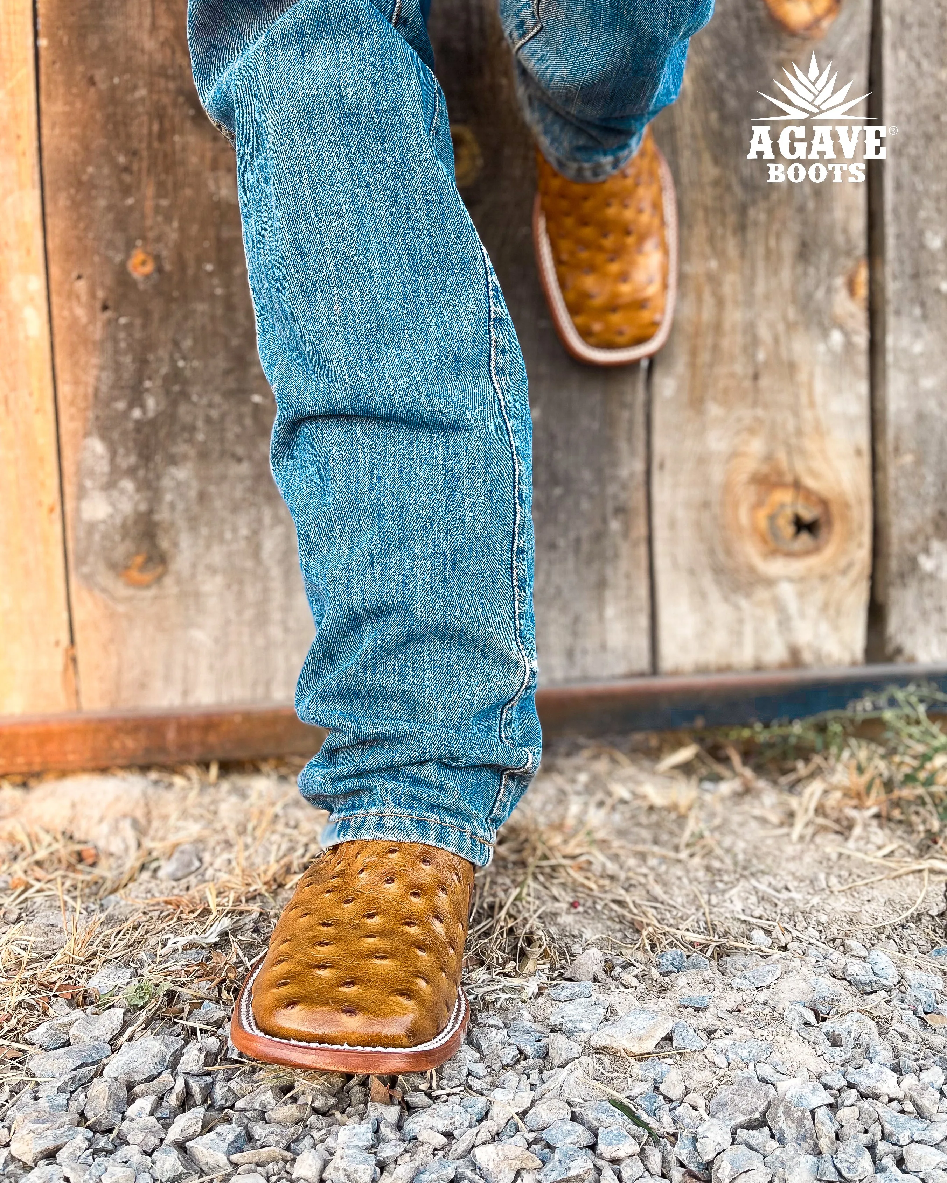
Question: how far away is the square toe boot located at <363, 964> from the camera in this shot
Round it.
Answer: 63 cm

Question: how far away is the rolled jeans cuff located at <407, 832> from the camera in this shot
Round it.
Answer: 68 cm

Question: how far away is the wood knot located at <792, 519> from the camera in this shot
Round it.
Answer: 102 cm

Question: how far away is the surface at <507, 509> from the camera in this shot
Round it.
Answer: 68 cm

